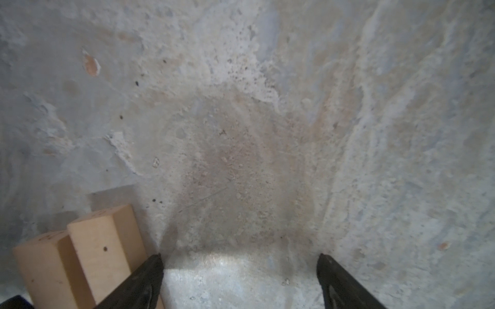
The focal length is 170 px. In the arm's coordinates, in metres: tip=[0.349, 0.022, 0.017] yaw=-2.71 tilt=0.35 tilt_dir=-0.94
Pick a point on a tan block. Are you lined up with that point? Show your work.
Tan block: pixel (105, 236)
Spot straight below the gripper: (237, 260)
Error right in the picture ≈ -0.064 m
Error up in the picture ≈ 0.019 m
Picture right, in the arm's axes = (cos(yaw), sin(yaw)) = (cos(-2.71), sin(-2.71)) = (-0.908, -0.418)
Picture up, in the arm's axes = (-sin(yaw), cos(yaw)) = (0.418, -0.908)
Move = error right × picture right + error up × picture up = -0.064 × (-0.908, -0.418) + 0.019 × (0.418, -0.908) = (0.066, 0.009) m
Target = tip + move = (0.349, 0.022) + (0.066, 0.009) = (0.415, 0.031) m
Length of the move = √(0.066² + 0.009²) = 0.067 m
Lined up (within 0.02 m)? 0.067 ≥ 0.02, so no
